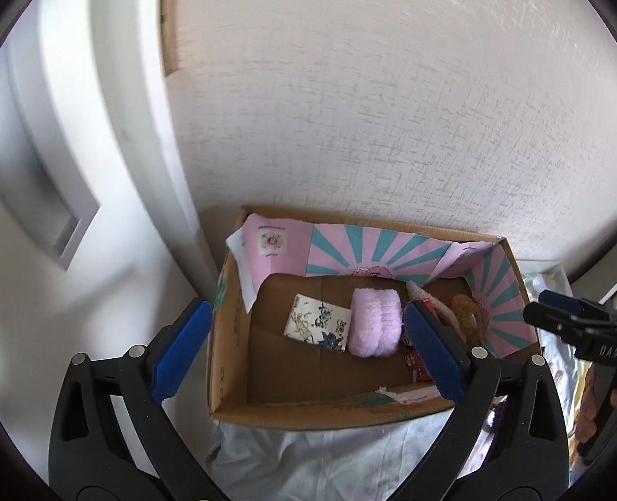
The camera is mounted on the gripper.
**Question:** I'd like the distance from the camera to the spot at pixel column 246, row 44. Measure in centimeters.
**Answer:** ~10.5 centimeters

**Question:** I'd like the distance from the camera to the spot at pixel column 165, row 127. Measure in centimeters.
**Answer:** ~12.5 centimeters

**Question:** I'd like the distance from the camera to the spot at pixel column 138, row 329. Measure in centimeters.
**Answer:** ~15.2 centimeters

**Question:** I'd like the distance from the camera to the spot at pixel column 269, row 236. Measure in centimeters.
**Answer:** ~22.9 centimeters

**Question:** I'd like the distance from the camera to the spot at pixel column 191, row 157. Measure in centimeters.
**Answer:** ~17.6 centimeters

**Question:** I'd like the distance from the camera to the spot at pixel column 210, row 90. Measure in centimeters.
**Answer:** ~13.1 centimeters

